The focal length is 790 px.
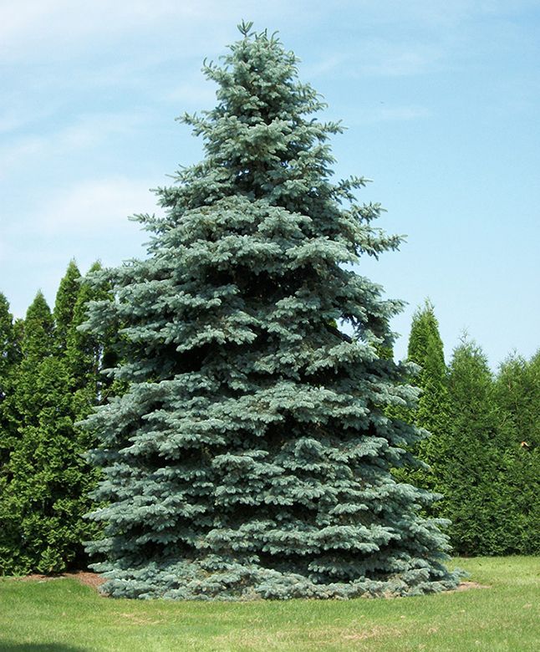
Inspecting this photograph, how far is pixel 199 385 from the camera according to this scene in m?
10.5

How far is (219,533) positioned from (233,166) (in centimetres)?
532

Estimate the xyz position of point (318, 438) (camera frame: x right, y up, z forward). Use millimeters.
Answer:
(668, -1535, 10797)

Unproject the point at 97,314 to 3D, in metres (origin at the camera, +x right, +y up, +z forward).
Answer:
(-2.49, 0.16, 11.41)

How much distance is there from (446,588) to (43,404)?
6958 millimetres

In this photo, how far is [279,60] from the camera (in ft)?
38.4

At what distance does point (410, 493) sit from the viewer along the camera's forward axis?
34.3 feet

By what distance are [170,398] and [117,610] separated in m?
2.77

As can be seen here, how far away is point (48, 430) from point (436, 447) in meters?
7.40

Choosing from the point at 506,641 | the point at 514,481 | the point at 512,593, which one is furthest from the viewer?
the point at 514,481

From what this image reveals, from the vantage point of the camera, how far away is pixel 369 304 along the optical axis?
1145 centimetres

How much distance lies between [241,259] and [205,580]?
13.9ft

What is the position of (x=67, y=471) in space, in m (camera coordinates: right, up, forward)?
(-3.28, -2.35, 12.80)

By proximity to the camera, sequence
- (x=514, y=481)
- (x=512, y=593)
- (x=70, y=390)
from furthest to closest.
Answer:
(x=514, y=481) > (x=70, y=390) > (x=512, y=593)

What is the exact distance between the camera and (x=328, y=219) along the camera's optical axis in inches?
457

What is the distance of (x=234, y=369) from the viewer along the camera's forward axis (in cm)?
1081

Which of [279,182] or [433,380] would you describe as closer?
[279,182]

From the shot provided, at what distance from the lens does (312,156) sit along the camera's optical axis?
11203 mm

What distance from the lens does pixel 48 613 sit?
30.0ft

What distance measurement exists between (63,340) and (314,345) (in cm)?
497

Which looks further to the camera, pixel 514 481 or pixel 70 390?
pixel 514 481

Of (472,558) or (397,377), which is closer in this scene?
(397,377)

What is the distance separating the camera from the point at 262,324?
429 inches
